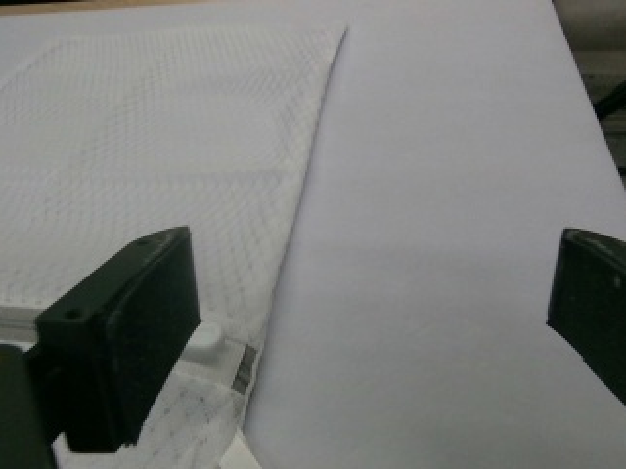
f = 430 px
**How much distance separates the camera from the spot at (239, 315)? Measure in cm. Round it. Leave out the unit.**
17

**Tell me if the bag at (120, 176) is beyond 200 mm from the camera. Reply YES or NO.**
YES

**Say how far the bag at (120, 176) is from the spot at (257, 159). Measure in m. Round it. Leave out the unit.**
0.08

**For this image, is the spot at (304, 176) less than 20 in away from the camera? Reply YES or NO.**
YES

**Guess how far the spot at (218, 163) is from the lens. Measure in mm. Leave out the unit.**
248

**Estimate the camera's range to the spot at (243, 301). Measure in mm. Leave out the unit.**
179

